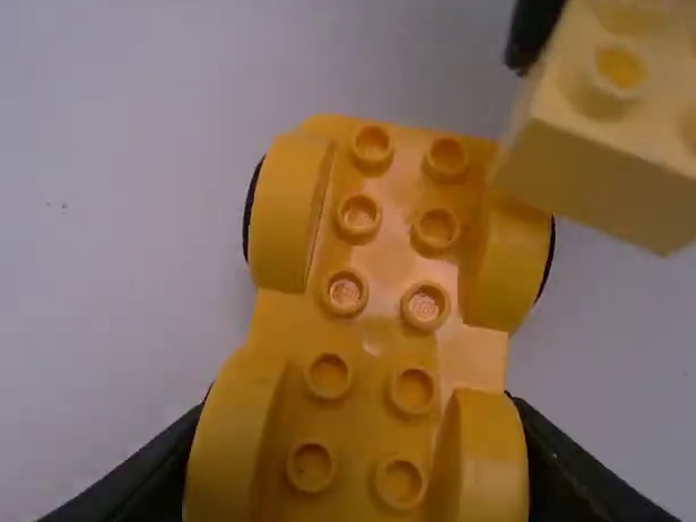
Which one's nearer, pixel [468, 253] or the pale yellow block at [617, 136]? the pale yellow block at [617, 136]
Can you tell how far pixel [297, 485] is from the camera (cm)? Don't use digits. eight centimetres
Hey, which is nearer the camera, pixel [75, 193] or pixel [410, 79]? pixel [75, 193]
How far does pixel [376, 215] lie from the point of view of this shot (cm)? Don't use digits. nine centimetres
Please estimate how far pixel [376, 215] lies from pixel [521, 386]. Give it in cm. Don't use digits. six centimetres
